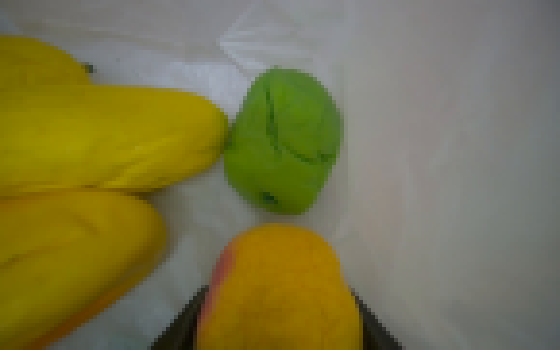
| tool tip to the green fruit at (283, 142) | 0.07m |
